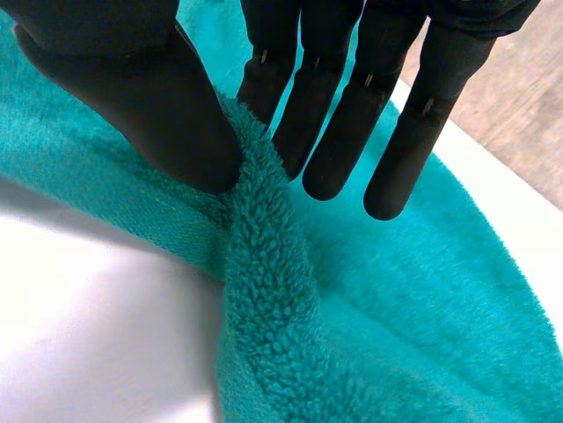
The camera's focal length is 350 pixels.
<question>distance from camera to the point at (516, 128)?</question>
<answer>567 millimetres.</answer>
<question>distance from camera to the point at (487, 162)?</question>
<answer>529 millimetres.</answer>
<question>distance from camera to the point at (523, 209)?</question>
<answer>428 millimetres.</answer>
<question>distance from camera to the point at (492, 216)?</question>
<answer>340 millimetres.</answer>
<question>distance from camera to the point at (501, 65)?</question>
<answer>570 millimetres.</answer>
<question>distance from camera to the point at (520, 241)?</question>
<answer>331 millimetres.</answer>
